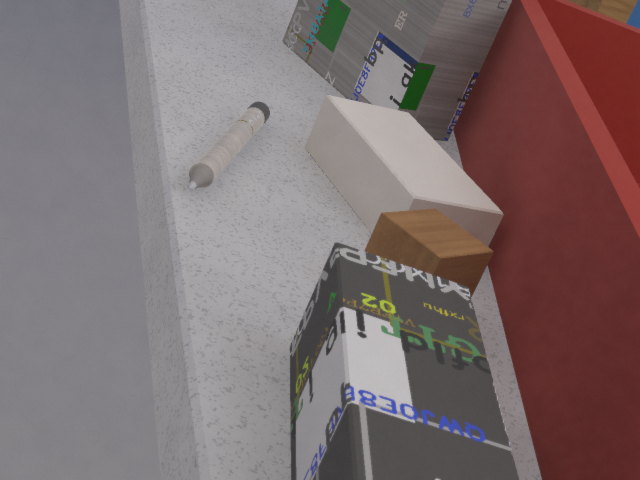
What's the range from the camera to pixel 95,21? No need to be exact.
Roughly 285 centimeters
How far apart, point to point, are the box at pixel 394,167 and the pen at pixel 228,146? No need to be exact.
Roughly 6 centimeters
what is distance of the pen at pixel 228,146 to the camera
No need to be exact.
Roughly 53 centimeters
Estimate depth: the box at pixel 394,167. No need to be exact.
Roughly 53 centimeters
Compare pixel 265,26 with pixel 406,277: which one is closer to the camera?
Pixel 406,277
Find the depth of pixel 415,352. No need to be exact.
Roughly 37 centimeters
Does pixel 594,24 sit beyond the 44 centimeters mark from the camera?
Yes
